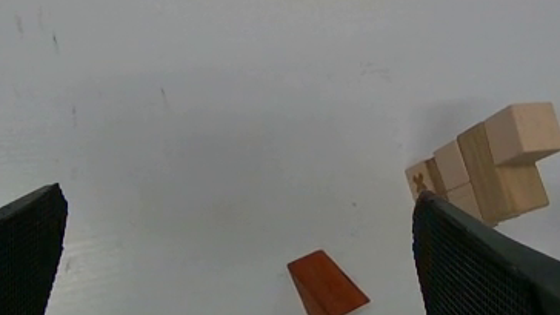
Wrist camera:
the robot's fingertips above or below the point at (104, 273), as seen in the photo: above
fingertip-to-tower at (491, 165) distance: 27 centimeters
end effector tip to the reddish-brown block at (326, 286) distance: 27 centimeters
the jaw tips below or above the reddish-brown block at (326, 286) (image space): above
